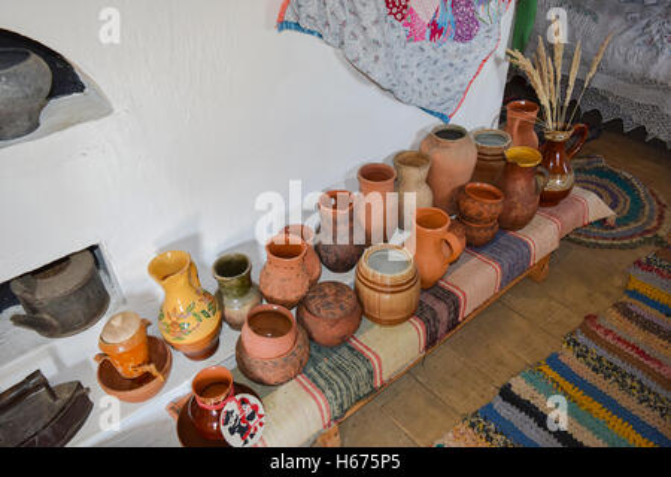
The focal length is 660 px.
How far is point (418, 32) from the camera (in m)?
1.740
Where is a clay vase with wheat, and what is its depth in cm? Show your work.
Pixel: (561, 163)
Opposite edges: (549, 206), (576, 124)
Span in pixels = sqrt((576 - 549)**2 + (206 - 124)**2) = 86 px
Actual span ~ 25.4 cm
Distance = focal length * actual span / span in pixels = 660 * 25.4 / 86 = 194.9 cm
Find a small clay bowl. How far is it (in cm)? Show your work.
Pixel: (140, 382)
Opposite edges: (106, 392), (172, 358)
Span in pixels = sqrt((172 - 106)**2 + (392 - 358)**2) = 74 px
Actual span ~ 16.3 cm
Distance = focal length * actual span / span in pixels = 660 * 16.3 / 74 = 145.4 cm
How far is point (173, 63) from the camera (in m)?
1.415
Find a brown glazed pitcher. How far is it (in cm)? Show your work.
Pixel: (521, 187)
Opposite edges: (515, 228), (528, 148)
Span in pixels = sqrt((528 - 515)**2 + (228 - 148)**2) = 81 px
Actual span ~ 22.8 cm
Distance = focal length * actual span / span in pixels = 660 * 22.8 / 81 = 185.8 cm
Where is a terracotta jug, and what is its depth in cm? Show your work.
Pixel: (185, 306)
Opposite edges: (166, 252), (205, 358)
Span in pixels = sqrt((205 - 166)**2 + (358 - 252)**2) = 113 px
Actual span ~ 25.3 cm
Distance = focal length * actual span / span in pixels = 660 * 25.3 / 113 = 147.8 cm
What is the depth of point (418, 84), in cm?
184.0
